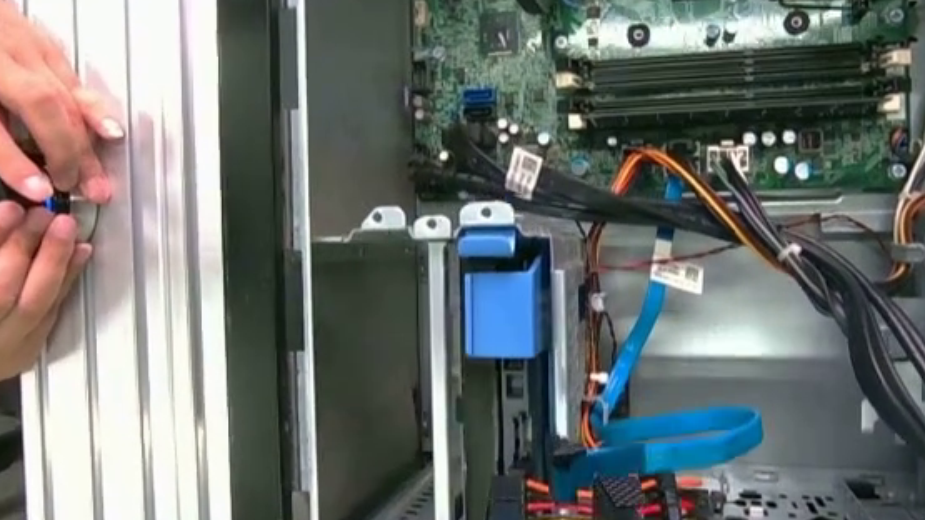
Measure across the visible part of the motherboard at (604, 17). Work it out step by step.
True span ≈ 24.7 cm
Endpoints: (414, 17), (912, 17)
Span in the image = 912 − 414 = 498 px
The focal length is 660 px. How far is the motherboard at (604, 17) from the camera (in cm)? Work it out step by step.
Distance from the camera = focal length × true span ÷ span in the image = 660 × 24.7 ÷ 498 = 32.7 cm
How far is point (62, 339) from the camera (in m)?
0.436
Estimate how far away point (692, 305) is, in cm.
35.1
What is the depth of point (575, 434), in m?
0.237
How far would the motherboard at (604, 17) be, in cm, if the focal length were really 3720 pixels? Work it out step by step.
Distance from the camera = focal length × true span ÷ span in the image = 3720 × 24.7 ÷ 498 = 184.5 cm
